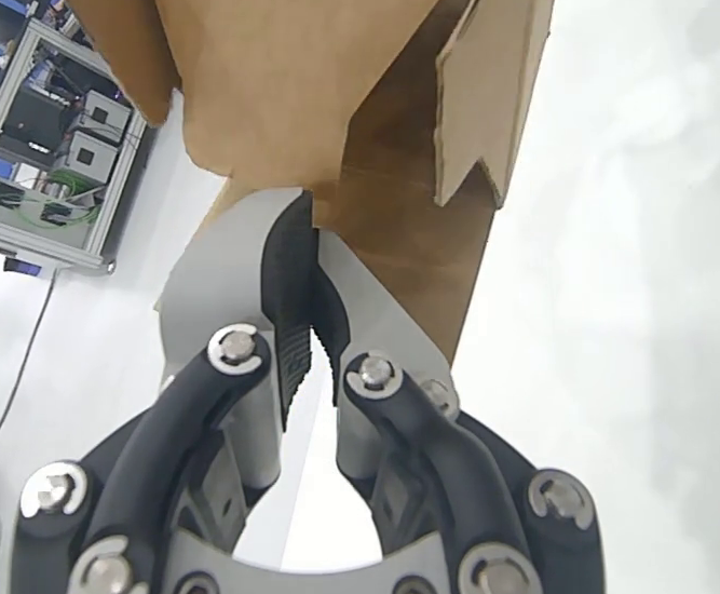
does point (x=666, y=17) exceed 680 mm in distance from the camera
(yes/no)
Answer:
no
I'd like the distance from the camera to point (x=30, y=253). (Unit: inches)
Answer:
around 103.2 in
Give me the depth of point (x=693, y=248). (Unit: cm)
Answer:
around 41.1 cm
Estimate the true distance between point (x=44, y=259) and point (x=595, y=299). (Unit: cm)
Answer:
around 305.9 cm
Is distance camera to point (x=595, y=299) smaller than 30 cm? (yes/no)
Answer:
no
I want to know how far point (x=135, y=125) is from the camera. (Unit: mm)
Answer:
around 2868 mm
